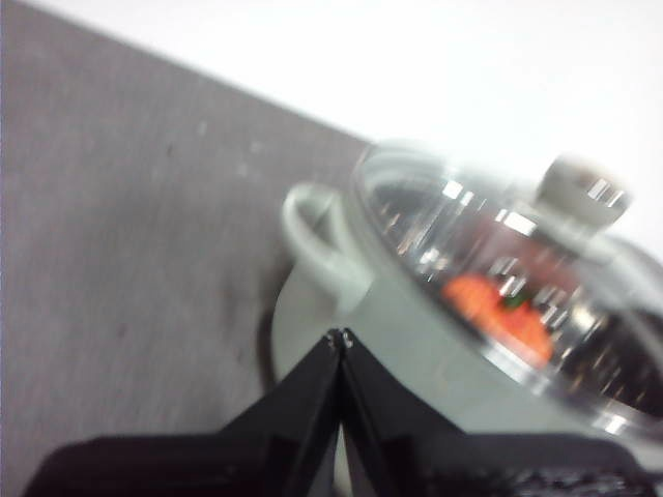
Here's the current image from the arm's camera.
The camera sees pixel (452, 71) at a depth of 0.780 metres.
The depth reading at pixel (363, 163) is 0.266 metres.
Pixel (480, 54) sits 0.768 metres from the camera.
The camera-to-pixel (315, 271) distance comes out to 0.221 metres.
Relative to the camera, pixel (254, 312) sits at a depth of 0.355 metres.
